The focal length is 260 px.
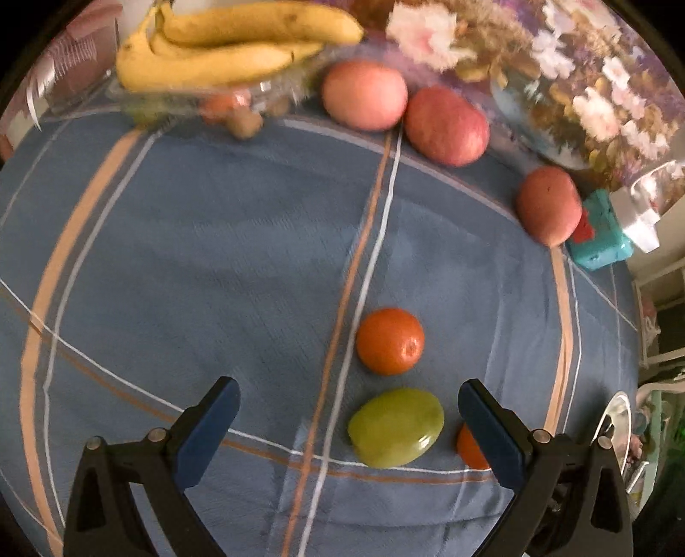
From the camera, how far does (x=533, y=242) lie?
0.700 ft

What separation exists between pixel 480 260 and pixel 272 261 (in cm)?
15.0

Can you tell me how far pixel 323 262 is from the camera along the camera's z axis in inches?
6.04

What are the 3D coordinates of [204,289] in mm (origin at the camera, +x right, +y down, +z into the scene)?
(-80, -6, 133)

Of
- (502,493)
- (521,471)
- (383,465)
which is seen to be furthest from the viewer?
(502,493)

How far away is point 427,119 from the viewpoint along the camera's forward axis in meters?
0.172

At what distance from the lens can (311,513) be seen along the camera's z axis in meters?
0.115

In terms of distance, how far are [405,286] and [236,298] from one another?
0.332ft

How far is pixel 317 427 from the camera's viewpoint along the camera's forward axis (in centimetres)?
13.0

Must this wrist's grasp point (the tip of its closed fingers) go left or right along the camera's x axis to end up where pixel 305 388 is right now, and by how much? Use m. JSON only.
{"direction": "left", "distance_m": 0.021}

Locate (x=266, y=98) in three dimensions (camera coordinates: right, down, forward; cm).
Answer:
(-5.1, -12.9, 12.6)

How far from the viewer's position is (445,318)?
164 mm

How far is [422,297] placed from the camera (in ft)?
0.535

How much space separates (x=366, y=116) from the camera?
0.174 metres

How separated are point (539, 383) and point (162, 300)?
283 mm

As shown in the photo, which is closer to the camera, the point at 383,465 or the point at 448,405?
the point at 383,465

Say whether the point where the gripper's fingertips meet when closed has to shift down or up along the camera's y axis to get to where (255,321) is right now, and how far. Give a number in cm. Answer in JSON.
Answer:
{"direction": "up", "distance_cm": 2.4}

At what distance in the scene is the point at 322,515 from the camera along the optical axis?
11.6cm

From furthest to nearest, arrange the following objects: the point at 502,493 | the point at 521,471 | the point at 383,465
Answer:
the point at 502,493, the point at 383,465, the point at 521,471

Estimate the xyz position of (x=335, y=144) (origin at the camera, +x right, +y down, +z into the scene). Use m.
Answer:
(-0.009, -0.122, 0.180)

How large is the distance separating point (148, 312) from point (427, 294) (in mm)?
172

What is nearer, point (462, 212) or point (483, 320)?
point (483, 320)

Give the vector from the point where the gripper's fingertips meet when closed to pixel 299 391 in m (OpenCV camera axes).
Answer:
(-0.025, 0.013, 0.003)

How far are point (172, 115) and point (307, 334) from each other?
0.209 meters

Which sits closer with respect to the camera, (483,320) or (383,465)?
(383,465)

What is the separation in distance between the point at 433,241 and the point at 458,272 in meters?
0.028

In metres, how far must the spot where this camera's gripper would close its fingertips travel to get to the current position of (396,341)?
0.029
